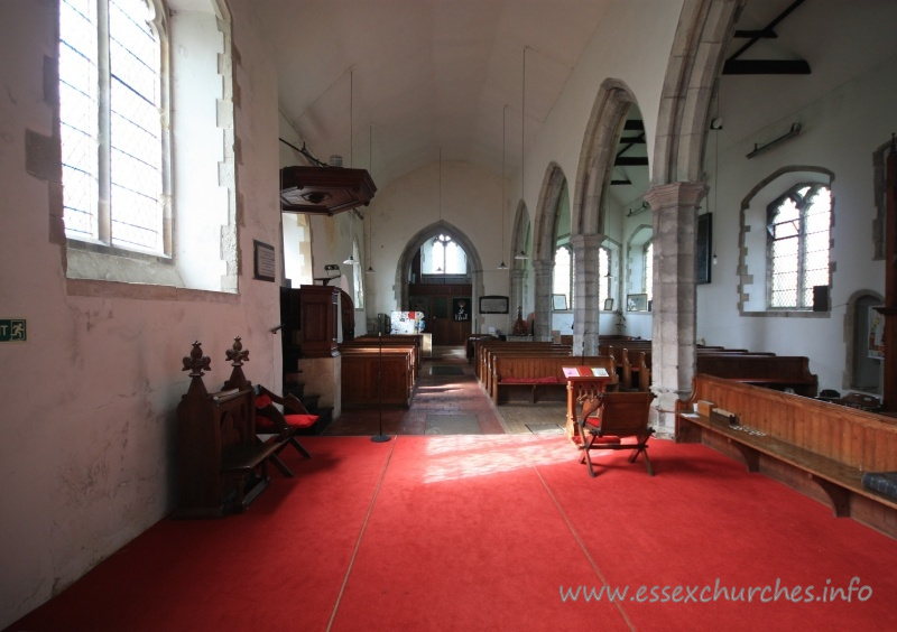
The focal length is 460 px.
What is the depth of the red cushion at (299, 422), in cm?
406.4
